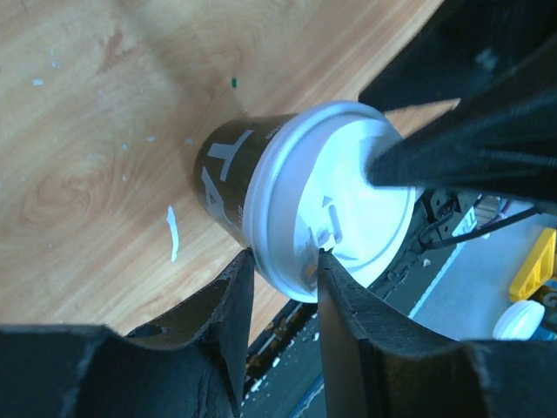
Looking through the camera, point (239, 326) is about 0.088 metres away.
Point (295, 227) and point (299, 363) differ in depth, and the closer of them is point (295, 227).
Straight-line distance, point (459, 174) to point (389, 32): 0.187 metres.
Looking at point (389, 32) and point (101, 120), the camera sits closer to point (101, 120).
